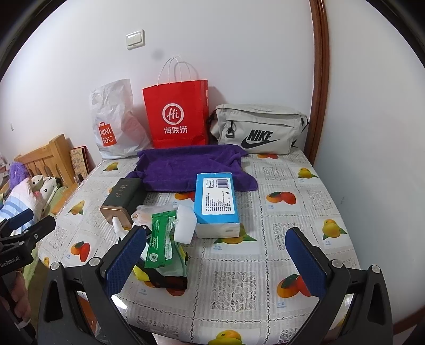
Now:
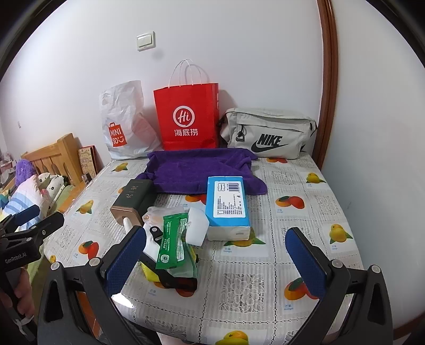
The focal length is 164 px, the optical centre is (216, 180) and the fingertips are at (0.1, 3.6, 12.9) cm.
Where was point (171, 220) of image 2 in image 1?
[160, 219]
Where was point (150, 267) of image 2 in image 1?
[139, 267]
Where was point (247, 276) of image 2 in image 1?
[238, 274]
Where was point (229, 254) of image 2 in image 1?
[219, 252]
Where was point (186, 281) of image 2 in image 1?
[176, 280]
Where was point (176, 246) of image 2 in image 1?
[164, 245]
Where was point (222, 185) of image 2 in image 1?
[211, 182]
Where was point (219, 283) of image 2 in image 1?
[210, 282]
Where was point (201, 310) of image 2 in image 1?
[192, 310]
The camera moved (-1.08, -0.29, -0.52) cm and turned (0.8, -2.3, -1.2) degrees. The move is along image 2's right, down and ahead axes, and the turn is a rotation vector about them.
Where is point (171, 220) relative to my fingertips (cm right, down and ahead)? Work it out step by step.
Match in image 1: (160, 219)
Lens distortion: small
Without the rotation = (160, 219) rotated by (-0.8, 2.3, 1.2) degrees = (166, 220)
Parallax in x = 166 - 171 = -5 px, too small to triangulate
Depth by eye ≈ 31.7 cm
Right of the camera ≈ -9.1 cm
Down from the camera ≈ 8.2 cm
Offset = (right, down, depth) - fingertips = (-9.1, 8.2, 31.7) - (0.1, 3.6, 12.9) = (-9.2, 4.6, 18.8) cm
If I closed now, would that point be between the fingertips? no
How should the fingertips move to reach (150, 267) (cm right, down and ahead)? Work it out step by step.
Match in image 1: (139, 267)
Lens distortion: too large to triangulate
Depth by eye ≈ 24.4 cm
Right of the camera ≈ -11.7 cm
Down from the camera ≈ 15.6 cm
Offset = (right, down, depth) - fingertips = (-11.7, 15.6, 24.4) - (0.1, 3.6, 12.9) = (-11.8, 12.0, 11.5) cm
If I closed now, would that point be between the fingertips? no
